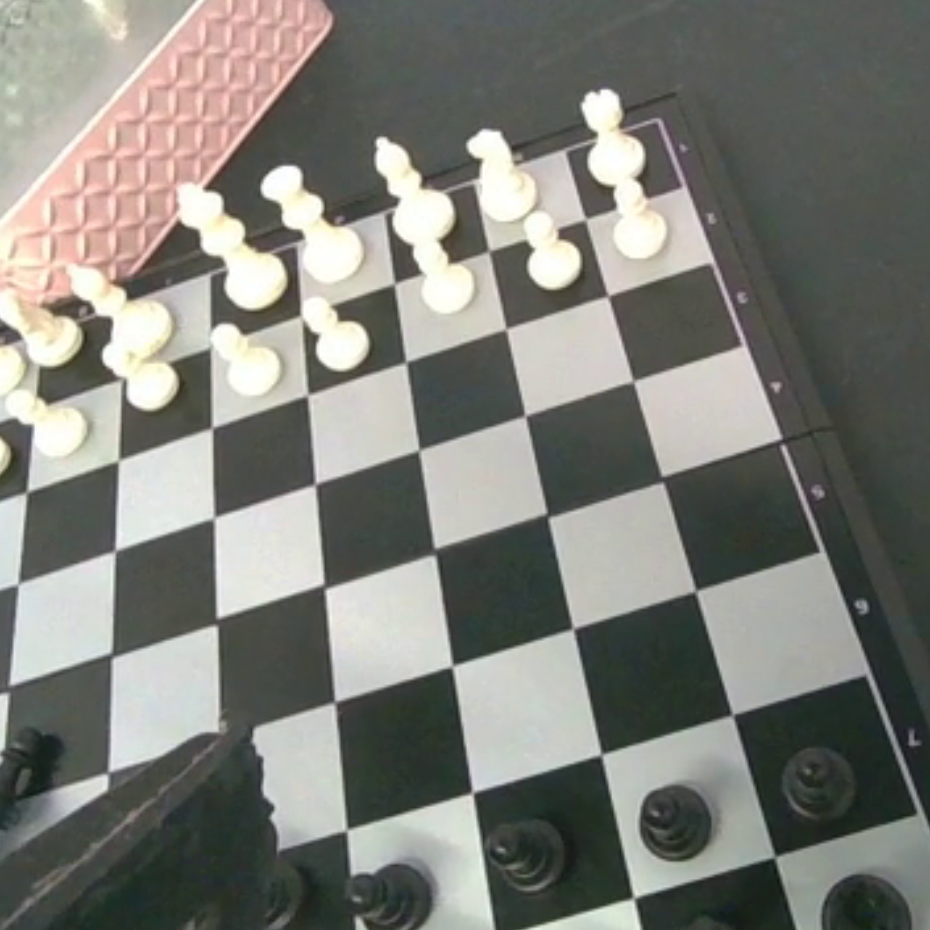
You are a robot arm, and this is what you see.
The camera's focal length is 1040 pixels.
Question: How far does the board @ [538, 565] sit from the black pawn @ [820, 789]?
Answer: 89 millimetres

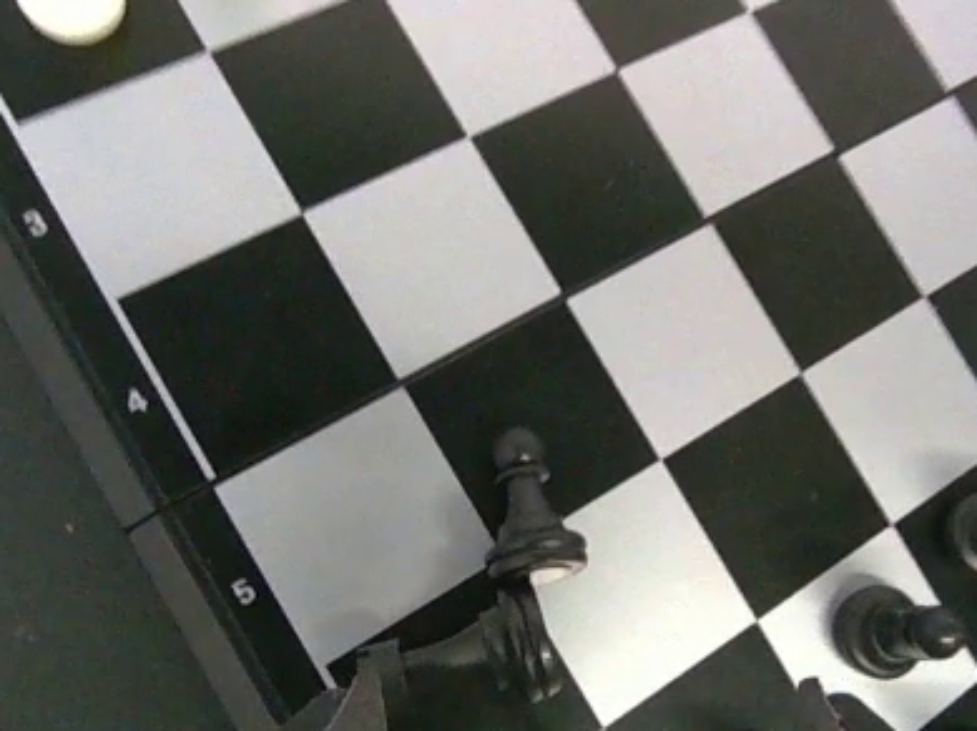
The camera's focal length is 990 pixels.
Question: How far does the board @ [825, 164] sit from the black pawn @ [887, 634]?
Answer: 87 millimetres

